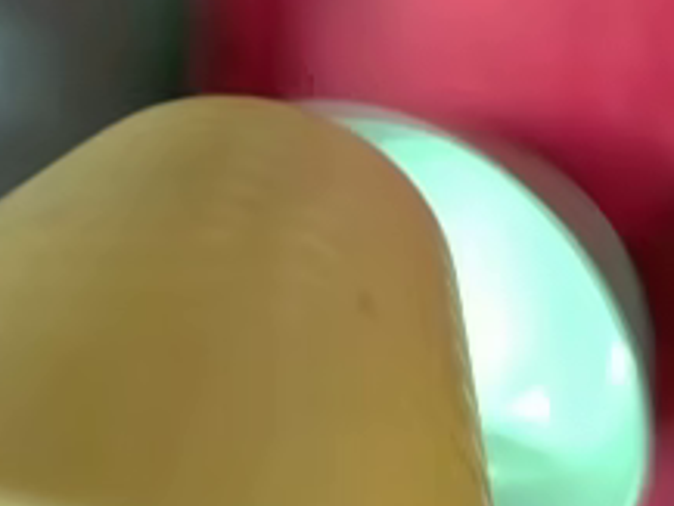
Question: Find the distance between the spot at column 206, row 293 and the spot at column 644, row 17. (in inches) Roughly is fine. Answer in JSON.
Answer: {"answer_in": 6}

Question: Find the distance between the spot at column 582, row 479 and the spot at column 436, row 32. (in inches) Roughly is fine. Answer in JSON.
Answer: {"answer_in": 4}

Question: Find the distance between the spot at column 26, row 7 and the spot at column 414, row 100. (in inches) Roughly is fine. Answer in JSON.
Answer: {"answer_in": 4}

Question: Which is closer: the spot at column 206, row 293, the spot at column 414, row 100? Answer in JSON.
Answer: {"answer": "spot at column 206, row 293"}

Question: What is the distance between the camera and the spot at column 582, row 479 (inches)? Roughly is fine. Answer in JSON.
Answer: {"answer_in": 9}

